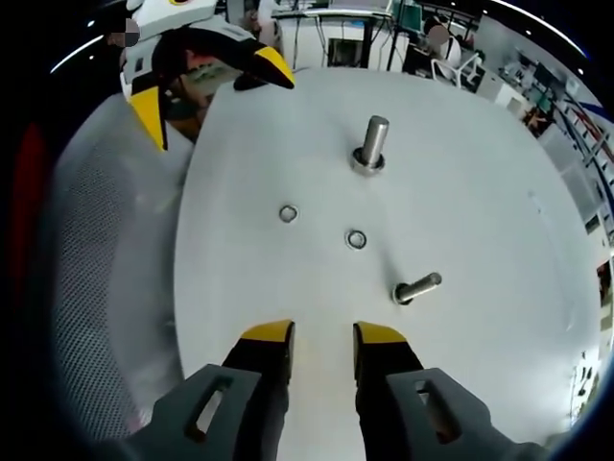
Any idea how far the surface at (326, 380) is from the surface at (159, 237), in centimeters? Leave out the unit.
22.2
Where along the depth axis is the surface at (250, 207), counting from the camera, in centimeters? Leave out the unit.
19.3
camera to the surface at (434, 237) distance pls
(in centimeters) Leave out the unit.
18.1
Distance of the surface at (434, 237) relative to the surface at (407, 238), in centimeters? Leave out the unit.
3.2
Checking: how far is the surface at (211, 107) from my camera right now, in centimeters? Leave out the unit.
29.6
